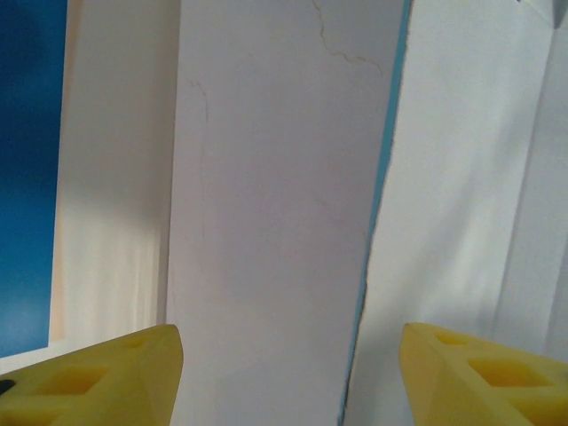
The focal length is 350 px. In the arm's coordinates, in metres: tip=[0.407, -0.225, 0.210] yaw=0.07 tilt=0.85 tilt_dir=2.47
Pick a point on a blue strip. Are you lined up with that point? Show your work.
Blue strip: pixel (32, 24)
Where the gripper would land if it went straight down: (469, 278)
Gap right in the picture: about -0.352 m
Gap up in the picture: about 0.253 m
Picture right, in the arm's axes = (cos(yaw), sin(yaw)) = (cos(0.07), sin(0.07)) = (0.998, 0.070)
Picture up, in the arm's axes = (-sin(yaw), cos(yaw)) = (-0.070, 0.998)
Move = gap right * picture right + gap up * picture up = -0.352 * (0.998, 0.070) + 0.253 * (-0.070, 0.998) = (-0.369, 0.228) m
Target = tip + move = (0.407, -0.225) + (-0.369, 0.228) = (0.038, 0.003) m
Length of the move = sqrt((-0.369)^2 + 0.228^2) = 0.434 m
Lined up (within 0.02 m)? 0.434 >= 0.02, so no
